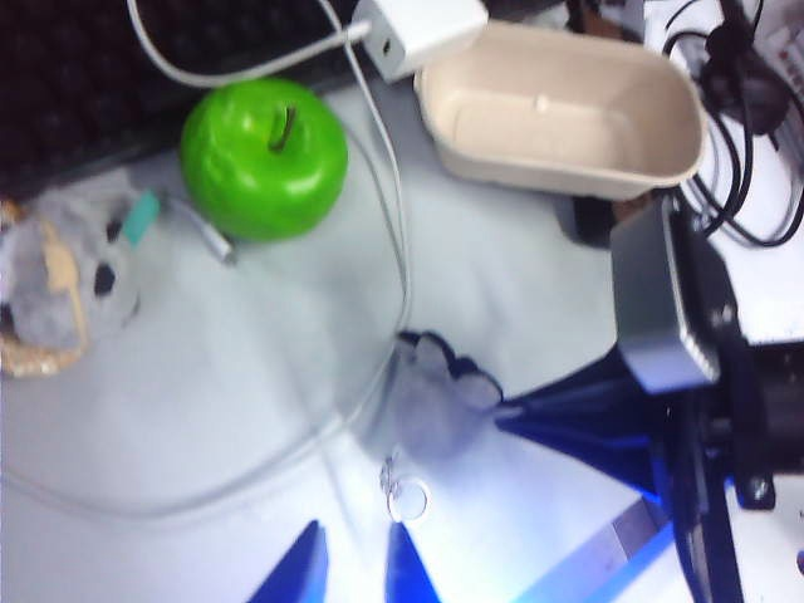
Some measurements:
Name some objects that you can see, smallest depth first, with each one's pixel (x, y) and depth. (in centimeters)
gray plush toy: [68, 283]; 21.8 cm
green apple: [261, 158]; 26.6 cm
black keyboard: [79, 94]; 26.7 cm
white cable: [225, 495]; 28.1 cm
white cable: [214, 240]; 30.4 cm
white power adapter: [405, 35]; 32.1 cm
beige plastic container: [524, 106]; 42.9 cm
black cable: [719, 219]; 50.9 cm

